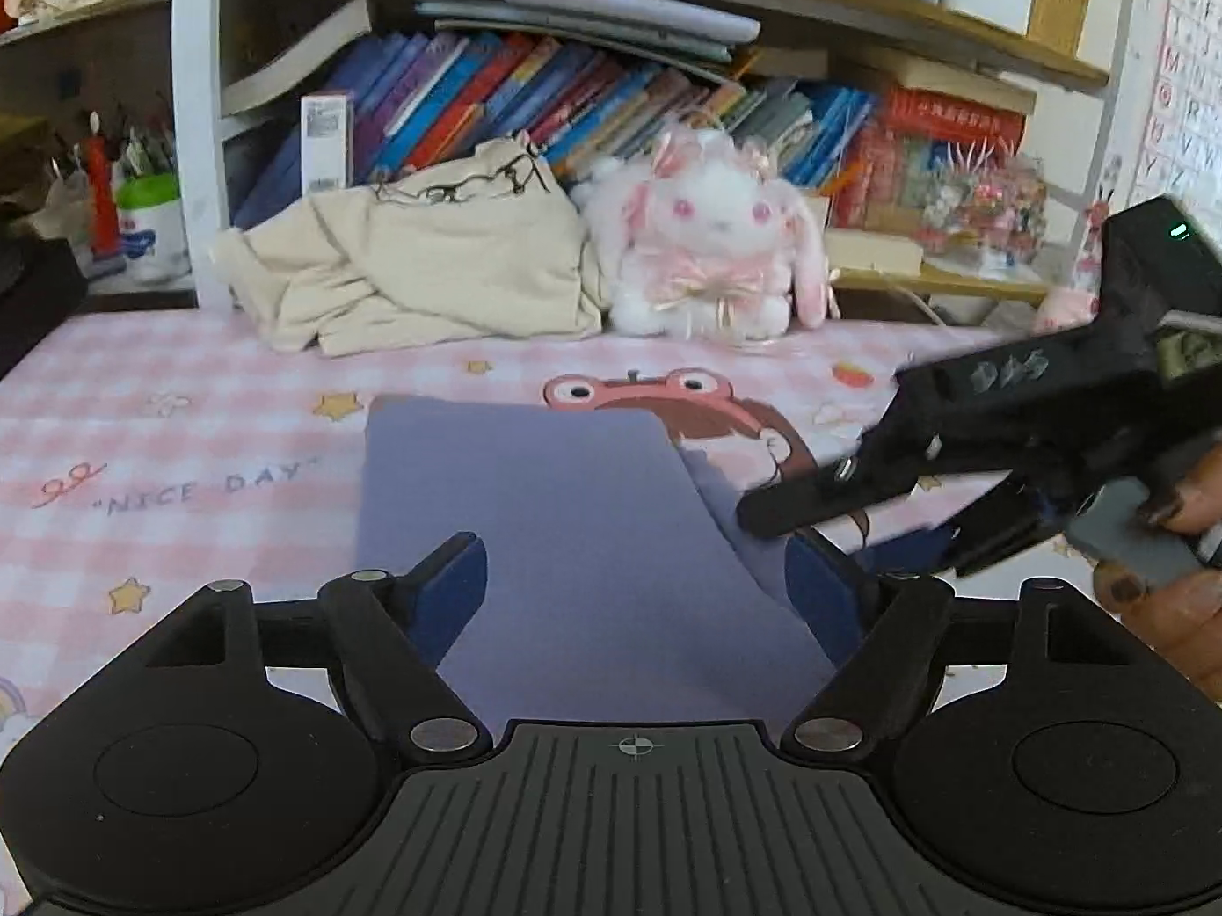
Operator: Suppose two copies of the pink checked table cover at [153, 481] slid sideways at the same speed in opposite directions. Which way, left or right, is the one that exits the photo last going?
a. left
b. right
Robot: b.
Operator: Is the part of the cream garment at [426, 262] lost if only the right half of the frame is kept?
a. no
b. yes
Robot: b.
